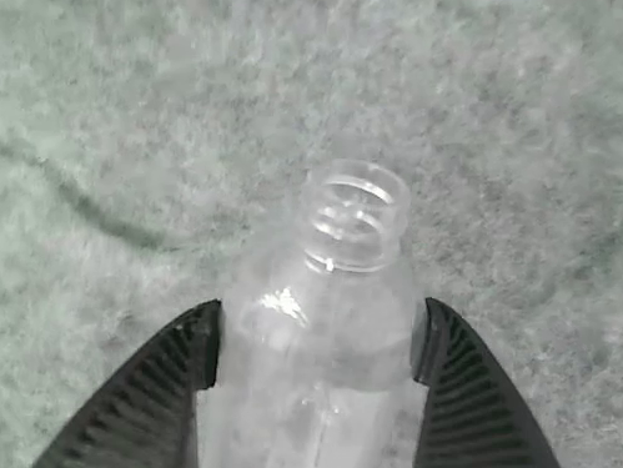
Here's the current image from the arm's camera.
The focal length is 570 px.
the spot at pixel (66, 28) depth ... 157 mm.
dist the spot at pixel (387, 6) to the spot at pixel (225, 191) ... 70 mm.
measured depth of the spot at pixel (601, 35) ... 162 mm.
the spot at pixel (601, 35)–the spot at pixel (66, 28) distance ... 151 mm.
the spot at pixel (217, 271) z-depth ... 173 mm.
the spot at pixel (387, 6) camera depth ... 158 mm.
